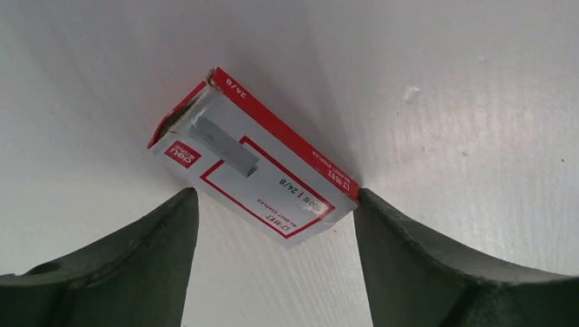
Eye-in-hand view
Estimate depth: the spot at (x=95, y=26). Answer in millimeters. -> About 118mm
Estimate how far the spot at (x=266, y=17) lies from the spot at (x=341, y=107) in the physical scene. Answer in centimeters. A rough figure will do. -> About 4cm
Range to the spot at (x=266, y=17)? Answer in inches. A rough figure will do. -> About 5in
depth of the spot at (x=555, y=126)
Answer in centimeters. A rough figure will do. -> About 14cm
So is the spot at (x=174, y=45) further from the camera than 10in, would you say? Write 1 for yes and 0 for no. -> 0
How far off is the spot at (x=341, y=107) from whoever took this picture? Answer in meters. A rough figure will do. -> About 0.13m
